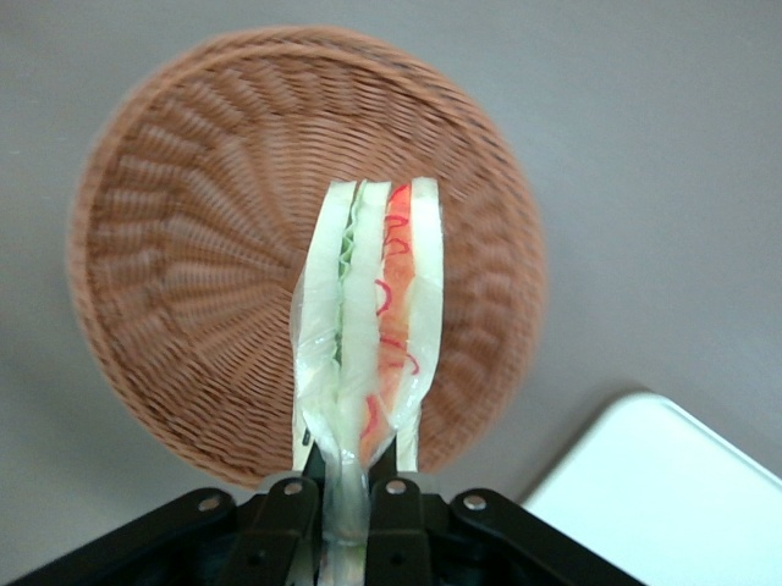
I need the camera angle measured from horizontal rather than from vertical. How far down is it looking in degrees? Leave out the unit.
79
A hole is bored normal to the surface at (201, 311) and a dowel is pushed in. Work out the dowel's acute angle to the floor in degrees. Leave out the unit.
88
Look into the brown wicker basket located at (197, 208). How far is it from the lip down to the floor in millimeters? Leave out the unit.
48
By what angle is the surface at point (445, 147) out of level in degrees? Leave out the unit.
64
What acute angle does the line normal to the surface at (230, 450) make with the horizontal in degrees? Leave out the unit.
37
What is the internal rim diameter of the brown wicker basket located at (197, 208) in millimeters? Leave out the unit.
267
